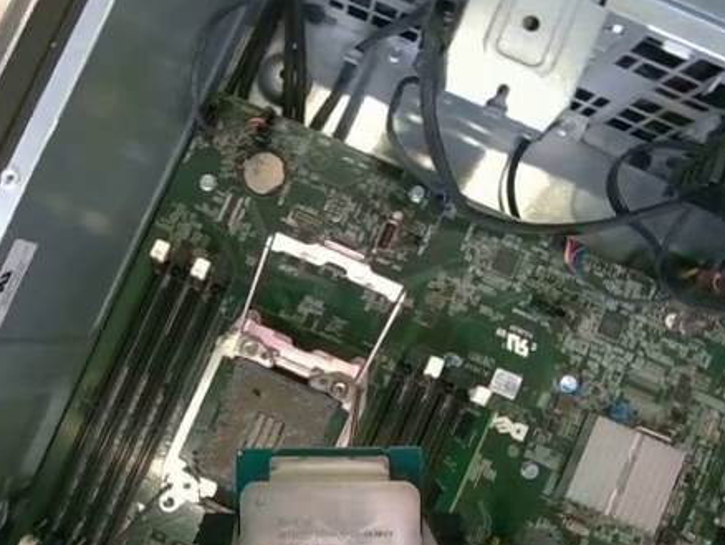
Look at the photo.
- farther one between point (x=5, y=318) and point (x=75, y=62): point (x=5, y=318)
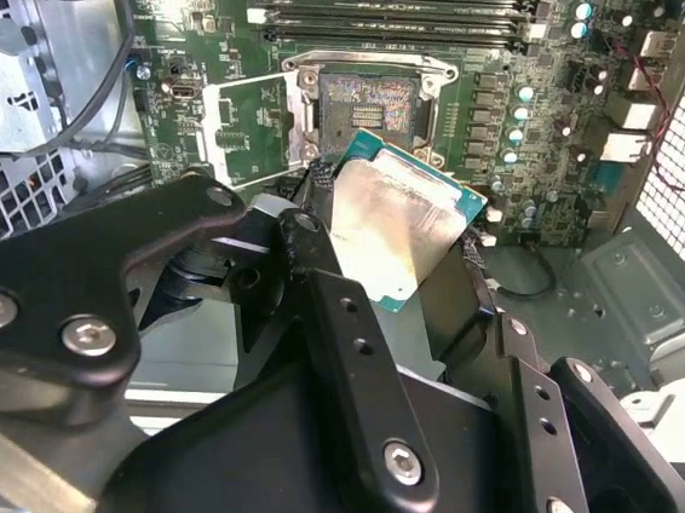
- farther one between point (x=193, y=188) and point (x=525, y=10): point (x=525, y=10)
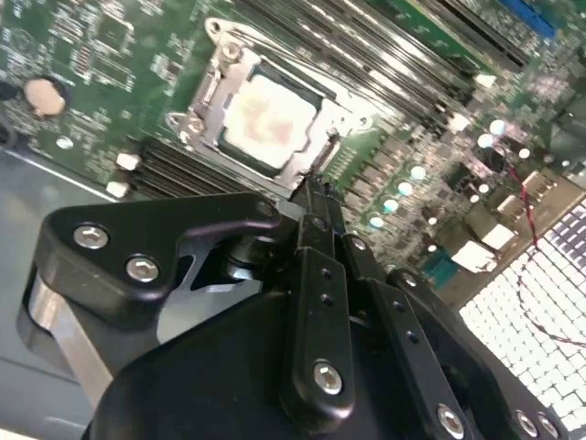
- farther one between point (x=32, y=161) and point (x=419, y=291): point (x=32, y=161)
